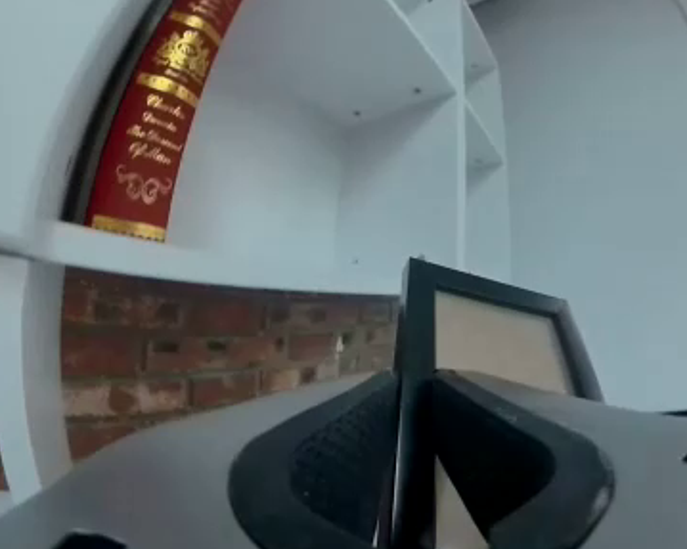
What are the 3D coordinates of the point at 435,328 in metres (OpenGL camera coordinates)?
(0.043, -0.027, -0.134)

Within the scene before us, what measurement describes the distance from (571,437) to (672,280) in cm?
86.4

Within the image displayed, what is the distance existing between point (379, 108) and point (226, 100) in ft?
0.83

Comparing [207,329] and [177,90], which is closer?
[177,90]

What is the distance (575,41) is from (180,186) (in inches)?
50.44

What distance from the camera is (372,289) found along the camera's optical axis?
0.24 m

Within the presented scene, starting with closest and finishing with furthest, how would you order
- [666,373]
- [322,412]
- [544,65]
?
[322,412]
[666,373]
[544,65]

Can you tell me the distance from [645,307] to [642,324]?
0.05 m

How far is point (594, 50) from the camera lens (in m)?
0.57

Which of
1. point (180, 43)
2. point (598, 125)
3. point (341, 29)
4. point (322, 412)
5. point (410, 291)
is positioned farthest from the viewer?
point (598, 125)

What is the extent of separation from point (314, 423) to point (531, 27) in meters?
1.40

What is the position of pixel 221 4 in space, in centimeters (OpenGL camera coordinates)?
(-11.4, 21.3, -17.7)

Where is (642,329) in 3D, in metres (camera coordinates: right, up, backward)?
(0.739, -0.174, -0.495)

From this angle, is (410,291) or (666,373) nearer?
(410,291)

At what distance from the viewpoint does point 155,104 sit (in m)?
0.16

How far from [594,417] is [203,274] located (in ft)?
0.55

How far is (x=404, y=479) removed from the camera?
10.7cm

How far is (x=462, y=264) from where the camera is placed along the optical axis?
37.4 cm

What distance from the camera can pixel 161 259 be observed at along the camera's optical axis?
5.16 inches

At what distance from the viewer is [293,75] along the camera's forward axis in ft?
1.30

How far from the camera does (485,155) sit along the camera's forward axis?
1.846ft

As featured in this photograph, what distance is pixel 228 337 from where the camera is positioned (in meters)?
0.46

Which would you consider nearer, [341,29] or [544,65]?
[341,29]
